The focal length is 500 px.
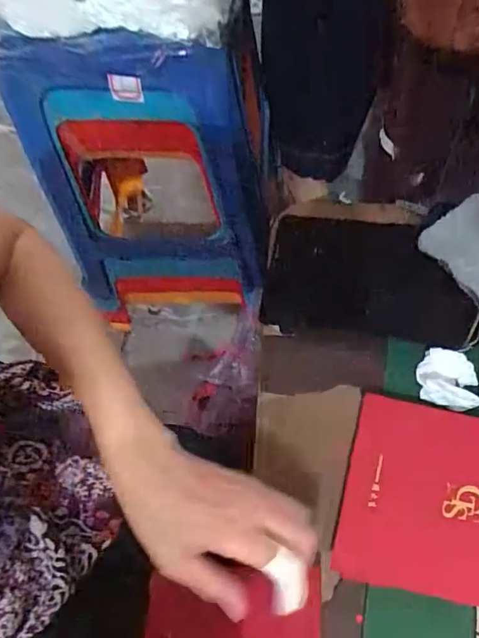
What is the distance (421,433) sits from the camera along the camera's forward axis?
363 millimetres

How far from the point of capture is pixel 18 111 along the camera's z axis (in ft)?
2.306

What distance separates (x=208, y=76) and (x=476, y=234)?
0.380 metres

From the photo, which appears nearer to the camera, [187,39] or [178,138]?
[187,39]

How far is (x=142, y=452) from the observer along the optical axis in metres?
0.314

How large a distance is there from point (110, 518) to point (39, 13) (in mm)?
521

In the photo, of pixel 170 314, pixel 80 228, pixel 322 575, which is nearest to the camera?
pixel 322 575

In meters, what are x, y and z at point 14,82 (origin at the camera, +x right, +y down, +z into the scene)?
(-0.241, -0.247, 0.659)

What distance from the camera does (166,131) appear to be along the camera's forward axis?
0.681m

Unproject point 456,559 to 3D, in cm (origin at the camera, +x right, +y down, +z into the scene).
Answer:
(15.7, 17.5, 31.8)

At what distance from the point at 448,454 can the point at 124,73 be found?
1.740 ft

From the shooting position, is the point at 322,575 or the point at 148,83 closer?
the point at 322,575

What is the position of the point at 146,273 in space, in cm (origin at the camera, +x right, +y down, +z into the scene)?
(-14.7, -6.1, 88.5)

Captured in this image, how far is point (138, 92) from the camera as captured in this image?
64.1cm

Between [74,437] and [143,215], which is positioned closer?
[74,437]

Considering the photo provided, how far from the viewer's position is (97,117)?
677 mm

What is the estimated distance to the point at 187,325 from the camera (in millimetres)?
1042

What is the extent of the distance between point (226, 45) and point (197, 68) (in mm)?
39

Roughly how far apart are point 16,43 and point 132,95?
0.377ft

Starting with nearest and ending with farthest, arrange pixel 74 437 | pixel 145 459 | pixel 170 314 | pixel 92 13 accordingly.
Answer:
pixel 145 459
pixel 74 437
pixel 92 13
pixel 170 314

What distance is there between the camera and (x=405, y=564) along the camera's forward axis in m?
0.329

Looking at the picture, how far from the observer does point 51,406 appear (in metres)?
0.526

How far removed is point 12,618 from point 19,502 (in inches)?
3.72
